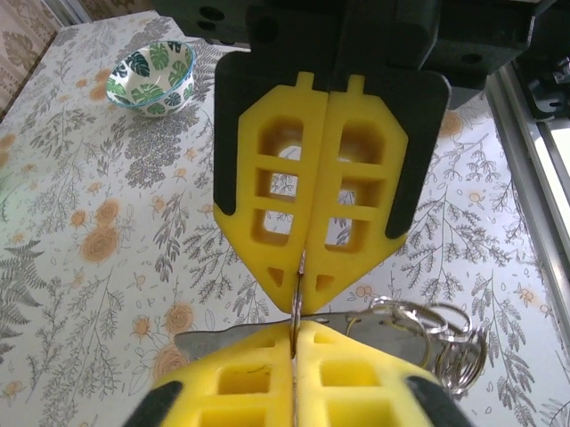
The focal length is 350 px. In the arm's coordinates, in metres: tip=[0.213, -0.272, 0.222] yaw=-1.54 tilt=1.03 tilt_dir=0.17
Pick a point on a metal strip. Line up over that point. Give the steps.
Metal strip: pixel (527, 155)
Going straight down, the gripper lands at: (355, 399)
Error right in the image ≈ 0.190 m
Error up in the image ≈ 0.206 m
Image right, in the arm's axes = (cos(yaw), sin(yaw)) = (cos(-1.54), sin(-1.54)) = (0.031, -1.000)
Image up, in the arm's axes = (-sin(yaw), cos(yaw)) = (1.000, 0.031)
Move = error right × image right + error up × image up = 0.190 × (0.031, -1.000) + 0.206 × (1.000, 0.031) = (0.212, -0.184) m
Goal = tip + move = (0.213, -0.272) + (0.212, -0.184) = (0.425, -0.456) m
Distance to move = √(0.212² + (-0.184)²) = 0.281 m
Lined up already (within 0.02 m)? 0.281 ≥ 0.02, so no
